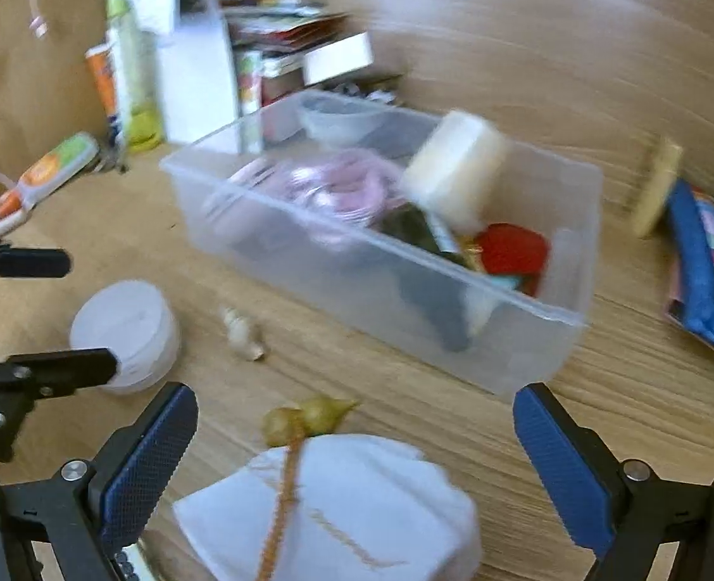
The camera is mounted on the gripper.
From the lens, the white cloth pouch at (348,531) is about 4.4in away.
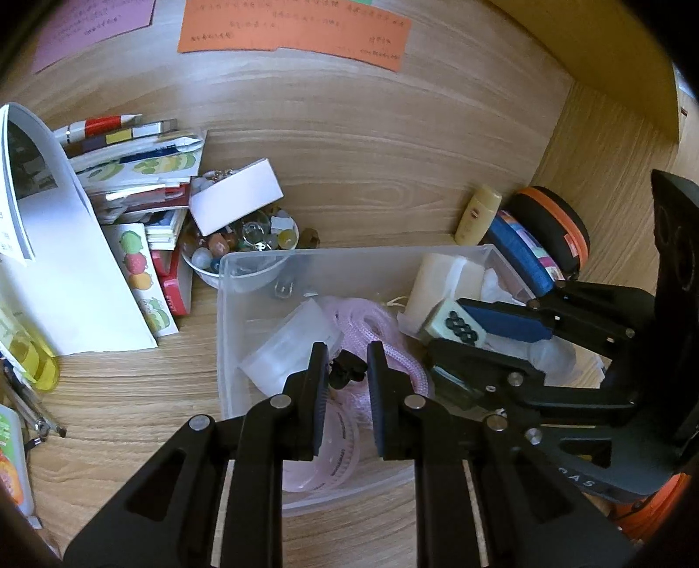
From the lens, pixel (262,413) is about 2.8in away.
